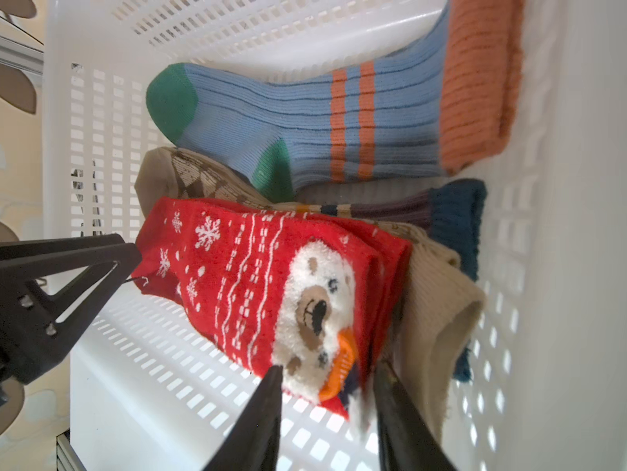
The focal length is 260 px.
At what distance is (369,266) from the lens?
0.321 feet

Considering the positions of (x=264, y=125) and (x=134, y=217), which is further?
(x=134, y=217)

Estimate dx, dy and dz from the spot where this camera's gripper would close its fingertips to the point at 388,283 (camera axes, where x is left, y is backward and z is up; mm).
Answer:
(-26, -3, 33)

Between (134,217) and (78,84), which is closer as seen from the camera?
(78,84)

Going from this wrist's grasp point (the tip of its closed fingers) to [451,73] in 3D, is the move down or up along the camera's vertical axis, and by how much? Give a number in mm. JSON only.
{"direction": "up", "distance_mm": 111}

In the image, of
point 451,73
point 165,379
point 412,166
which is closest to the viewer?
point 451,73

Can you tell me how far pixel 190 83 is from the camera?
0.711 ft

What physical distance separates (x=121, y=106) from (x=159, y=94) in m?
0.045

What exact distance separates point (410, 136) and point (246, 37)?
5.18 inches

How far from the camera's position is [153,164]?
22.5cm

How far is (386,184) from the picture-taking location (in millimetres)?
168

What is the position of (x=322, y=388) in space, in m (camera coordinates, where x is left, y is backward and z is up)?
(-0.004, -0.105, -0.057)

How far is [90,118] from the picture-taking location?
0.231m

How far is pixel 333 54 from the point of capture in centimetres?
17.9

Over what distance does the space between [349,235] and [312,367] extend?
0.174ft

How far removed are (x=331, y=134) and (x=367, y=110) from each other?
25 millimetres

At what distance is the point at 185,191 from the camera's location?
0.724 ft

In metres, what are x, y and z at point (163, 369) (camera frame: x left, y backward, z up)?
(0.108, -0.193, -0.090)

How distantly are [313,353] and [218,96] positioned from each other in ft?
0.638

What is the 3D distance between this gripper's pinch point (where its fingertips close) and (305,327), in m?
0.023

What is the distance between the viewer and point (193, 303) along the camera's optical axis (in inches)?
6.47

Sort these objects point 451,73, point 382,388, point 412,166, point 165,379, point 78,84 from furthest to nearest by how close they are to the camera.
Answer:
point 78,84
point 165,379
point 412,166
point 451,73
point 382,388

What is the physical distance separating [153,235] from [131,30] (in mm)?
139

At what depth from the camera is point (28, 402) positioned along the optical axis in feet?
1.811

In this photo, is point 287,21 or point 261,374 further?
point 287,21

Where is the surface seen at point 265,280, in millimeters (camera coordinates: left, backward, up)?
(24, -131, -20)

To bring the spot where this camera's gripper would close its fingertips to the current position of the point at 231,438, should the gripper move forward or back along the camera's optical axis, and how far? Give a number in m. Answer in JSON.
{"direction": "back", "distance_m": 0.030}
